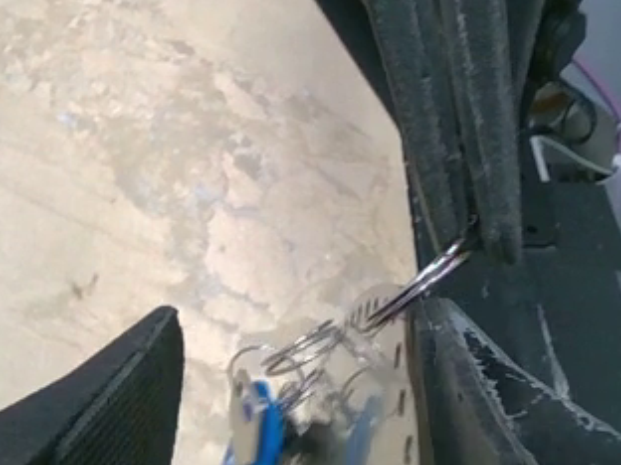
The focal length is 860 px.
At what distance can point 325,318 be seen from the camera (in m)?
0.453

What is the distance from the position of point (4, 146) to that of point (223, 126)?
128 mm

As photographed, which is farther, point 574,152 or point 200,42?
point 200,42

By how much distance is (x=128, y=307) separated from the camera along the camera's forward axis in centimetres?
44.6

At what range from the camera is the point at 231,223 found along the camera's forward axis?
19.14 inches

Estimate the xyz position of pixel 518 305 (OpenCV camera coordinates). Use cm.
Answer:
(11.3, 3.9, 46.2)

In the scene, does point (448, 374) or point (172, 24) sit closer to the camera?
point (448, 374)

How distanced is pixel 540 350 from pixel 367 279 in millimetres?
99

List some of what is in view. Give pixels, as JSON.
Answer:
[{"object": "keyring", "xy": [430, 275]}]

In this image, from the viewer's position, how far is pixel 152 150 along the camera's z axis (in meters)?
0.513

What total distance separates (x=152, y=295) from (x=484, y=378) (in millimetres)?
359

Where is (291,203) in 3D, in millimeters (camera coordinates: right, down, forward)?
(-10, -17, 499)

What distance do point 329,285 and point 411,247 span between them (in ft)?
0.181

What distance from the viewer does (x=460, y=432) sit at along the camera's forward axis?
10.7 cm

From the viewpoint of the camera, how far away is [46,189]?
48.6cm

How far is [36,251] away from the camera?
18.15 inches

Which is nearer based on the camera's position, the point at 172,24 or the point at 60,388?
the point at 60,388

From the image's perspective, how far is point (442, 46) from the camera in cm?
11.5
